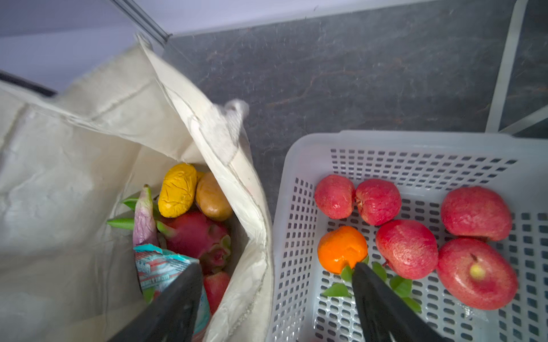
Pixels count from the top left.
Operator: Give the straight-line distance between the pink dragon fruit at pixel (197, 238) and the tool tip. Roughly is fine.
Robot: about 9 inches
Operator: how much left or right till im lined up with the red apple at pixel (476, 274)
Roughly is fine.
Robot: right 8 inches
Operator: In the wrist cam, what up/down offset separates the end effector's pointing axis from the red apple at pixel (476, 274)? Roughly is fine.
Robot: down 3 inches
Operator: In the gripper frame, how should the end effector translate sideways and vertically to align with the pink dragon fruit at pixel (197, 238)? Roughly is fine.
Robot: left 4 inches / down 5 inches
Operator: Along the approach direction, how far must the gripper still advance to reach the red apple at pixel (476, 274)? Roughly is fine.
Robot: about 2 inches
